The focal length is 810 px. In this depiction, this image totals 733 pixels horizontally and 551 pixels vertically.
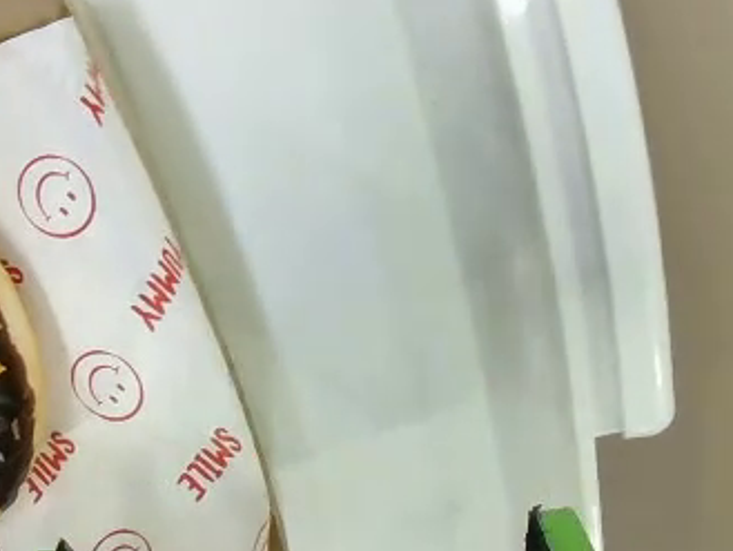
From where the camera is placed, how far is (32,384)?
0.158m

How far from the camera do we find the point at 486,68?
0.150 m

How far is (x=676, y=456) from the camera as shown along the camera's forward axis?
0.611 ft

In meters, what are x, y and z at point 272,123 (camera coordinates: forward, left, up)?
(0.147, 0.017, 0.028)

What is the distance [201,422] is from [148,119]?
2.58 inches

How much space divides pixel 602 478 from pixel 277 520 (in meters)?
0.078

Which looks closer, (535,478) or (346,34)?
(346,34)

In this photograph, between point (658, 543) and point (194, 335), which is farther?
point (658, 543)

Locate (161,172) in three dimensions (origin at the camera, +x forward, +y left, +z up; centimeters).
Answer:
(14.9, 3.8, 2.0)

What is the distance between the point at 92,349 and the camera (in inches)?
6.30

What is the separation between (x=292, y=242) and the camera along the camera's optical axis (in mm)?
155

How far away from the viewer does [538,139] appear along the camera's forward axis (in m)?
0.154

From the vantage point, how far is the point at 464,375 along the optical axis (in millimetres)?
170

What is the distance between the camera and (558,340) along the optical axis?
0.562ft

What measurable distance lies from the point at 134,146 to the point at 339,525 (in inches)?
3.80

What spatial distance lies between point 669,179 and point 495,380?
0.185 ft

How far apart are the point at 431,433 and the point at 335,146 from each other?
0.217 ft

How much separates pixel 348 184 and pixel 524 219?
3.7cm

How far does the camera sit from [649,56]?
0.153 m

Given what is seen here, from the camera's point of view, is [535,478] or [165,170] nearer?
[165,170]

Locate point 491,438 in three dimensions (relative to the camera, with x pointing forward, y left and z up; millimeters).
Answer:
(176, -28, -36)
